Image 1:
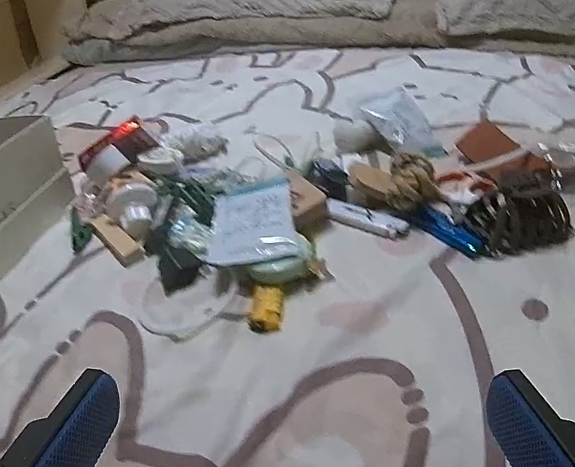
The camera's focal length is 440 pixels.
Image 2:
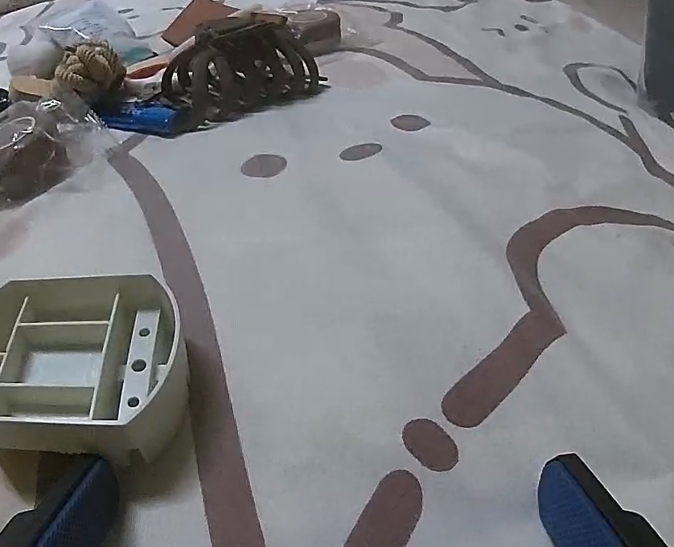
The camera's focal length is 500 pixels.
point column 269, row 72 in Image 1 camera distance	73.2 centimetres
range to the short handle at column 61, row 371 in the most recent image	10.9 centimetres
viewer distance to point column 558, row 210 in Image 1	29.8 centimetres
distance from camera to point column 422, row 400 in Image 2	11.8 centimetres
